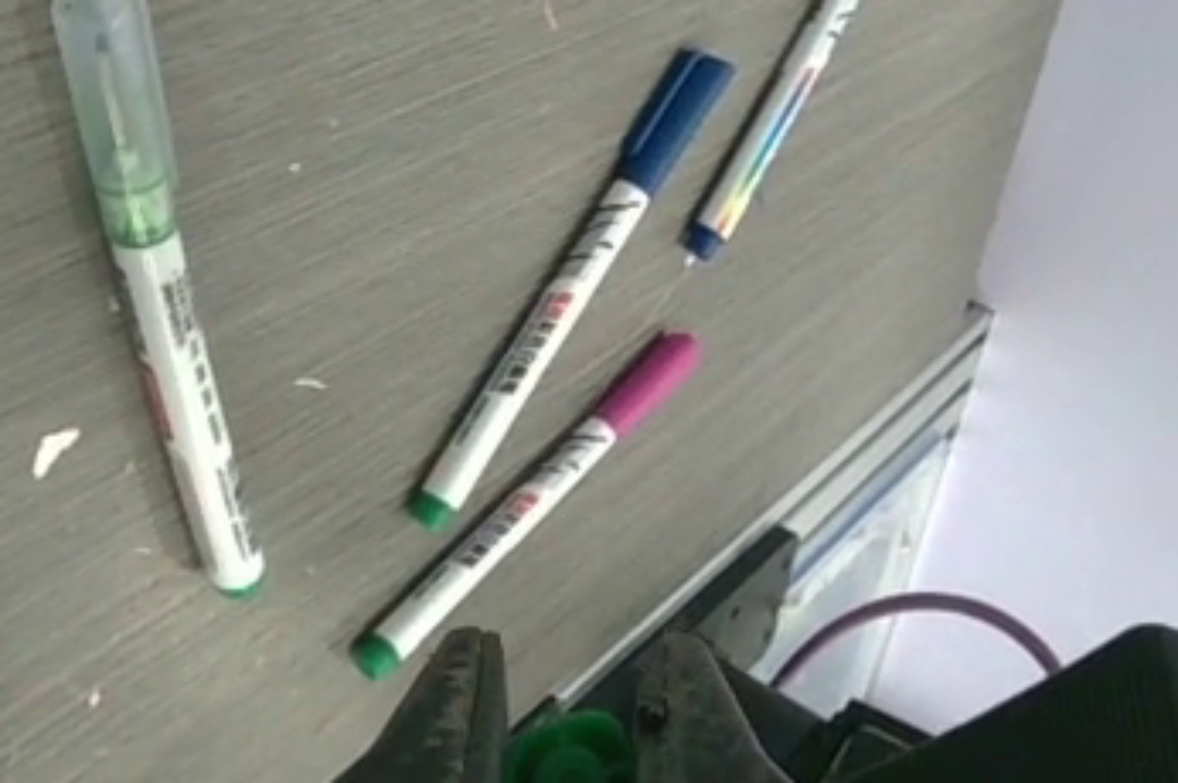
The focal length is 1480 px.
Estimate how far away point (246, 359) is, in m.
0.287
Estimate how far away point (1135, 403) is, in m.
0.732
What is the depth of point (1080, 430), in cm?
75.8
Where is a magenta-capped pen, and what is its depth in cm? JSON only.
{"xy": [669, 359], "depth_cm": 43.3}
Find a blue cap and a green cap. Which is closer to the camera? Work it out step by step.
Blue cap: at (696, 73), depth ~ 37.2 cm
Green cap: at (566, 771), depth ~ 10.1 cm
Compare the depths: 10.1 < 37.2
Closer: green cap
